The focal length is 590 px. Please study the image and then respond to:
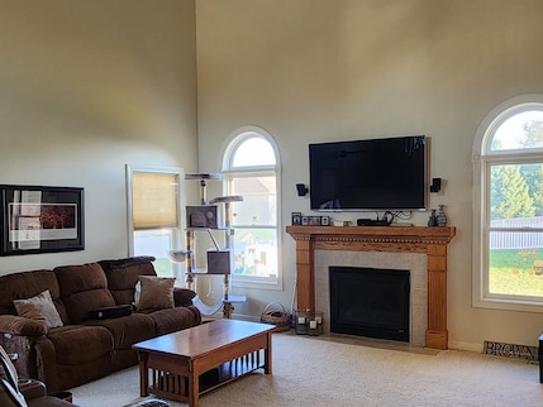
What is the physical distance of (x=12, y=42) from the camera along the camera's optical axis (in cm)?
588

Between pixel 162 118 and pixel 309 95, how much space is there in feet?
6.34

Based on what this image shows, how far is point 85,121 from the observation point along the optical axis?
662 centimetres

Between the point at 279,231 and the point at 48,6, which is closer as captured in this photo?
the point at 48,6

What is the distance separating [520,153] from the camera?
601 cm

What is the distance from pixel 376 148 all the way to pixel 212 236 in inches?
97.6

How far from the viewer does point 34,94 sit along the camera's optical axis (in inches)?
240

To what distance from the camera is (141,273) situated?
6.79 meters

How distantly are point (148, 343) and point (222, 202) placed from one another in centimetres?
298

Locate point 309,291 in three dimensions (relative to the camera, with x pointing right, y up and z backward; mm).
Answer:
(472, -1100, -7253)

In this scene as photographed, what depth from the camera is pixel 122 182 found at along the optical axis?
708 cm

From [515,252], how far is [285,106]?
10.7 ft

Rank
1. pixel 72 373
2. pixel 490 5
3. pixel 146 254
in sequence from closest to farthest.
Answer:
pixel 72 373, pixel 490 5, pixel 146 254

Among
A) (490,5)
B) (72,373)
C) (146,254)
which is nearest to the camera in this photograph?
(72,373)

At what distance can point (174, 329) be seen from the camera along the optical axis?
609 cm

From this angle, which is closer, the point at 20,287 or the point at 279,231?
the point at 20,287

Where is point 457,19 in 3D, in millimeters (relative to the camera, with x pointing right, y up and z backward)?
(1958, 1932, -6341)

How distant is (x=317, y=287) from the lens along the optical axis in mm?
7285

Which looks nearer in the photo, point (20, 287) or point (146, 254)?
point (20, 287)

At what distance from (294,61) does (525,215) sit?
334cm

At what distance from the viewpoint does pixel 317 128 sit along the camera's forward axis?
7.32m

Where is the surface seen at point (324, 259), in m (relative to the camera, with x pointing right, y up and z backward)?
(0.66, -0.70, -7.23)

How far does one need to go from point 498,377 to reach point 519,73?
3004 millimetres
